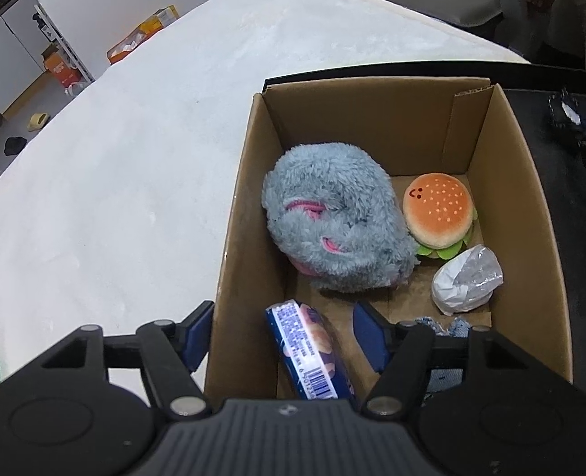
How far off is point (43, 191) from whoever took this picture? In centimeters, please.
Answer:
39.5
Say whether point (99, 62) sits closer to the lens than point (264, 268) does. Reply YES or NO.
Answer:
NO.
Which is farther from the spot the photo was taken from, point (53, 211) or point (504, 225)?
Answer:
point (53, 211)
camera to point (482, 318) distance pls
In centimeters, please.
Answer:
18.5
How far is point (562, 262) from me, looking through this camera? In centimeters, please.
Answer:
19.4
